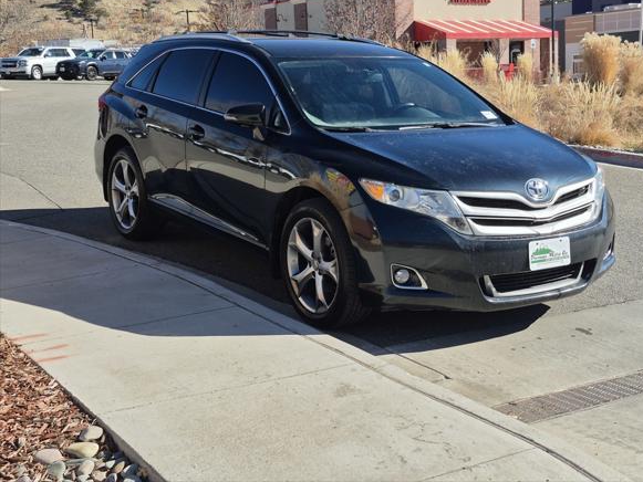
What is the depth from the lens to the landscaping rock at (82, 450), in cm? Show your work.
Edge pixels: (64, 450), (99, 449)
True size across the view ≈ 14.7 cm
Apparent size = √((99 - 64)² + (450 - 449)²) = 35 px
Focal length ≈ 890 px
Depth = focal length · true size / apparent size = 890 · 14.7 / 35 = 373.8 cm
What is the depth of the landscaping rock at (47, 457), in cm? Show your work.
Edge pixels: (34, 459), (61, 453)
True size across the view ≈ 11.9 cm
Apparent size = √((61 - 34)² + (459 - 453)²) = 28 px
Depth = focal length · true size / apparent size = 890 · 11.9 / 28 = 378.2 cm
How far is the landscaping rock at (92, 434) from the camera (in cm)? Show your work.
Edge pixels: (80, 433), (103, 433)
True size across the view ≈ 10.4 cm
Apparent size = 103 - 80 = 23 px
Depth = focal length · true size / apparent size = 890 · 10.4 / 23 = 402.4 cm
